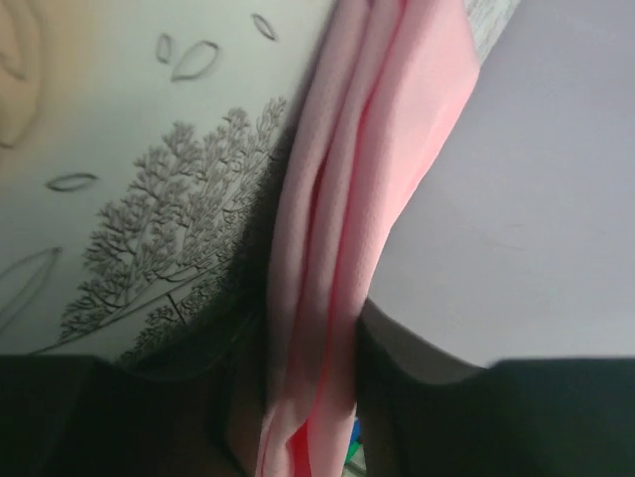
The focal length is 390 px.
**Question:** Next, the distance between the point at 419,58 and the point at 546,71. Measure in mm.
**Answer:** Just about 645 mm.

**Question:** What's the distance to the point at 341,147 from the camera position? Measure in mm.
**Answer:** 93 mm, roughly.

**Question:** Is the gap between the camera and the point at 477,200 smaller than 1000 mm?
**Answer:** Yes.

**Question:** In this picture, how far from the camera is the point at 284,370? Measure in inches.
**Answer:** Looks like 4.4 in.

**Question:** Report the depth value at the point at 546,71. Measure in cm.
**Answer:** The depth is 60.4 cm.

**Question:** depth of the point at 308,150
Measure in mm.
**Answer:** Roughly 92 mm.

